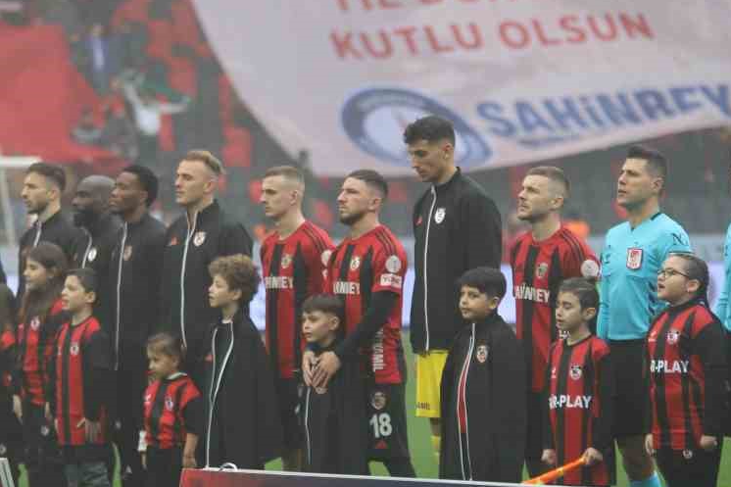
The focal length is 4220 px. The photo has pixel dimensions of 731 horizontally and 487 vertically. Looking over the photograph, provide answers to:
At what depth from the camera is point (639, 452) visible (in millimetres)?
19296

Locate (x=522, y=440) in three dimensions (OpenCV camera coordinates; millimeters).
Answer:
(682, 855, 18345)

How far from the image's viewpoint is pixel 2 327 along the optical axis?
75.5ft

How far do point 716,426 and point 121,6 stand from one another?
1771 inches

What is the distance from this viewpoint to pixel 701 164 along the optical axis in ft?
205

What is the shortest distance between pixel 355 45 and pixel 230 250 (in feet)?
127

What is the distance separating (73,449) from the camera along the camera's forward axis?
2142 centimetres

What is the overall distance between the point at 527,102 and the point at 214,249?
3903cm

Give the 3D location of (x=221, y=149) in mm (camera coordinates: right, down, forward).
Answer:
(-2045, -1340, 60133)

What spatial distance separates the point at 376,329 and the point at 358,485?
518 cm

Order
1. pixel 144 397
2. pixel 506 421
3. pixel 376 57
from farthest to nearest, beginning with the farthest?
pixel 376 57
pixel 144 397
pixel 506 421

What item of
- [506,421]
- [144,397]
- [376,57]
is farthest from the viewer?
[376,57]

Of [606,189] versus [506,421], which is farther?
[606,189]

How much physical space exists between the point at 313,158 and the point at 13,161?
30.3 ft

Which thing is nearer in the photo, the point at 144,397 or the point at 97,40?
the point at 144,397

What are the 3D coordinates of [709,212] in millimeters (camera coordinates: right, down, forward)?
(4678, -426, 57505)

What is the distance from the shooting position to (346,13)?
59684 millimetres

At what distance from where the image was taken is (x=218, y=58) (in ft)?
193

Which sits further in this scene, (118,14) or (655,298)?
(118,14)

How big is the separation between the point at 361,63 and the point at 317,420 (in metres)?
39.8

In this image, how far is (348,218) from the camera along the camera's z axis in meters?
19.8

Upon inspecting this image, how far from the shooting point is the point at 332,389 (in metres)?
19.5

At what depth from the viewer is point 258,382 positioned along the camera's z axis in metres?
20.0
